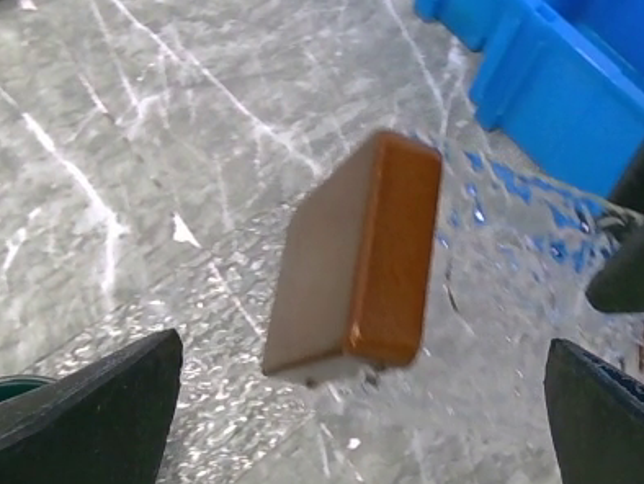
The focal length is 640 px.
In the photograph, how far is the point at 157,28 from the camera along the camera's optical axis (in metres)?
0.453

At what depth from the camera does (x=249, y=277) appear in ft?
1.281

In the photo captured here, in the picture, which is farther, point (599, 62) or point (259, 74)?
point (259, 74)

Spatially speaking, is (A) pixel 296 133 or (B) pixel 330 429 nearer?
(B) pixel 330 429

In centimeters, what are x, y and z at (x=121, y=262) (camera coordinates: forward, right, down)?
(38.7, -11.6, 1.2)

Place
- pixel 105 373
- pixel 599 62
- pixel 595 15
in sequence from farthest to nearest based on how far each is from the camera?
pixel 595 15 > pixel 599 62 > pixel 105 373

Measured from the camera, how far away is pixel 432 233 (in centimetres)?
15.7

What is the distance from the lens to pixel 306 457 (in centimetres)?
35.3

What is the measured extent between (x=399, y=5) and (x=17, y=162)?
0.284 m

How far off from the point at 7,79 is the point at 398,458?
0.336m

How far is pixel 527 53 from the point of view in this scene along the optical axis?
1.217ft

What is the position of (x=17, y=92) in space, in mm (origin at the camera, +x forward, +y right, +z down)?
(424, -190, -93)

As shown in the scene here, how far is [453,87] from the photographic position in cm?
46.0

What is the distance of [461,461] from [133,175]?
0.862 feet

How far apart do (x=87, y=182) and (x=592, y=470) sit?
360mm

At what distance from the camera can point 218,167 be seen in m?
0.417

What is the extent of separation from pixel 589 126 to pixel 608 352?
0.712 ft

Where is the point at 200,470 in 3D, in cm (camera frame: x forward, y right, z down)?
(34.6, -6.5, 12.3)

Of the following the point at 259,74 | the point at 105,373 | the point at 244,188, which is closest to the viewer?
the point at 105,373

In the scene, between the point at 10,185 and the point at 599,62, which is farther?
the point at 10,185

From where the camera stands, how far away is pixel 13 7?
448 mm

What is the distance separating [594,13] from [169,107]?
324mm

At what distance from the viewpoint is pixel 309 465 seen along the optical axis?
35.1cm
